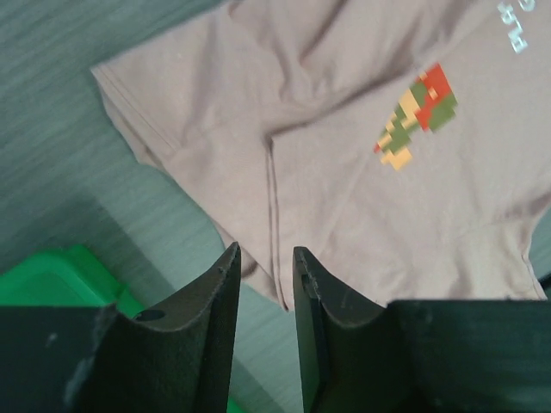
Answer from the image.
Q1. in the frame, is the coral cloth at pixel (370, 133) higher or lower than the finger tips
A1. higher

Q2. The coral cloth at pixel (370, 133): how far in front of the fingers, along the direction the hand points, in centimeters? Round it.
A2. 14cm

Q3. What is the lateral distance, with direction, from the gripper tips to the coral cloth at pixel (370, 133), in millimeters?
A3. 82mm right

